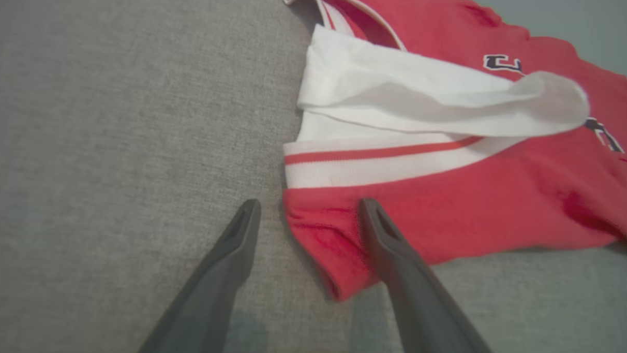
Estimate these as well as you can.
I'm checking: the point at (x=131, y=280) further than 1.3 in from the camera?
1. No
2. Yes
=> 2. Yes
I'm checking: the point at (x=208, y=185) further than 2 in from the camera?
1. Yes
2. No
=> 1. Yes
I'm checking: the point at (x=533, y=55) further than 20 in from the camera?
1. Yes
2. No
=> 2. No
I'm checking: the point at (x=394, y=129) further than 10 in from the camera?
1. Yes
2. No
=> 2. No
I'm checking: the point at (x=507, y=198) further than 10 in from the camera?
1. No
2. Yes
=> 1. No
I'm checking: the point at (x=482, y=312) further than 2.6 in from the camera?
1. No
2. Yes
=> 2. Yes
